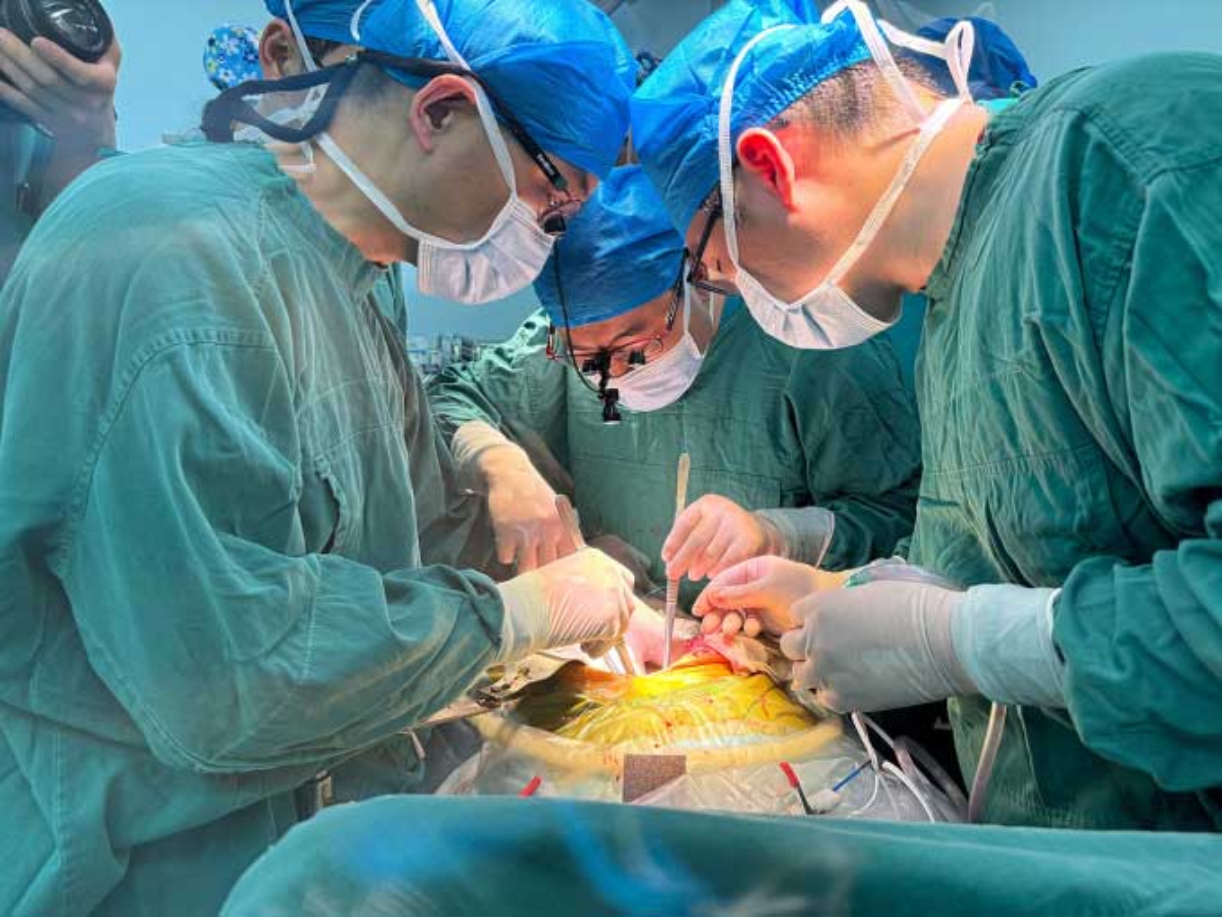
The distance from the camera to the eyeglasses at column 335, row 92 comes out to 89.8 centimetres.
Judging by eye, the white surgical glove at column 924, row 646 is 86.7 centimetres from the camera.
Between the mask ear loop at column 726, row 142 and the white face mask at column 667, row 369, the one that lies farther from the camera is the white face mask.
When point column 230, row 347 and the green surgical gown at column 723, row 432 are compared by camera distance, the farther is the green surgical gown at column 723, row 432.
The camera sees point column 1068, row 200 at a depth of 76.8 centimetres.
